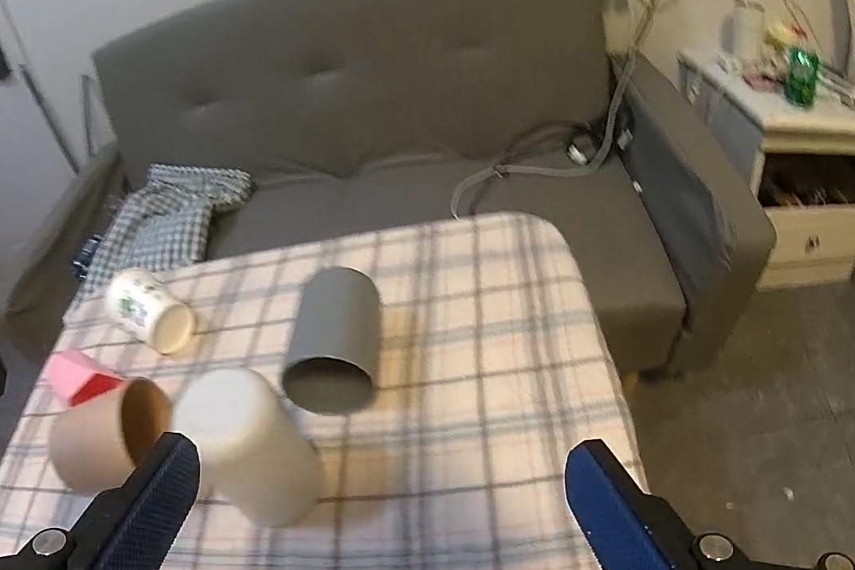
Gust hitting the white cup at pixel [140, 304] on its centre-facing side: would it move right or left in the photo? Left.
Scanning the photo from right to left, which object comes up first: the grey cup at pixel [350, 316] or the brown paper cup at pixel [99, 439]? The grey cup.
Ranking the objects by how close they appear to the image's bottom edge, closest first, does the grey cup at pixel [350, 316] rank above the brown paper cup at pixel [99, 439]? No.
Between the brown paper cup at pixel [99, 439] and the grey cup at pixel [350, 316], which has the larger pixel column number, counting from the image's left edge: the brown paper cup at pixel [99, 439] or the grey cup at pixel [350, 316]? The grey cup.
